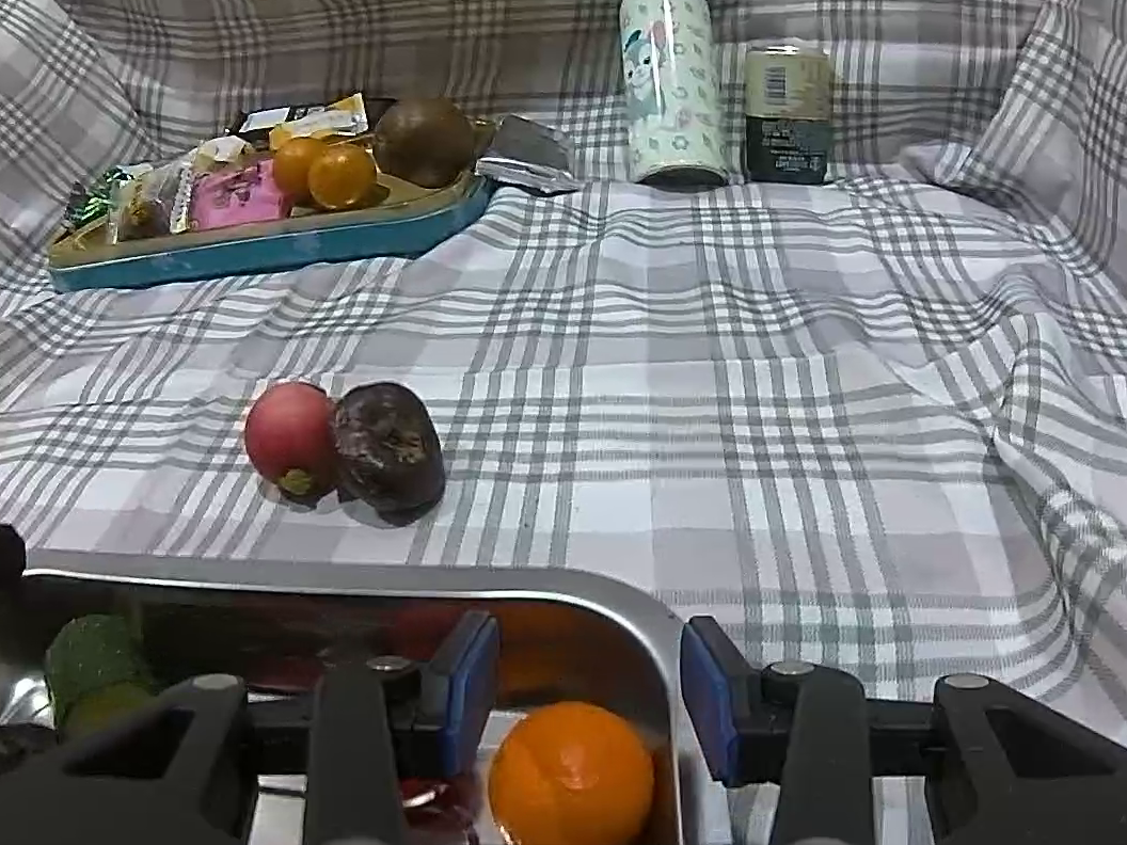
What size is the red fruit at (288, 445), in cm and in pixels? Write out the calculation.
Actual size ≈ 3.9 cm
Edges: (285, 383), (292, 495)
Size in pixels = √((292 − 285)² + (495 − 383)²) = 112 px
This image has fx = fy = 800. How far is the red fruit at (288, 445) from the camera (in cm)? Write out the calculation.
Distance = focal length × actual size / size in pixels = 800 × 3.9 / 112 = 27.9 cm
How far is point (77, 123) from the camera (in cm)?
51.3
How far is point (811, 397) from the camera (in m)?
0.295
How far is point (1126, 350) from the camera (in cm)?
31.5
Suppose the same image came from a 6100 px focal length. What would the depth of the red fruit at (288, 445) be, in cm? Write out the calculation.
Distance = focal length × actual size / size in pixels = 6100 × 3.9 / 112 = 212.4 cm
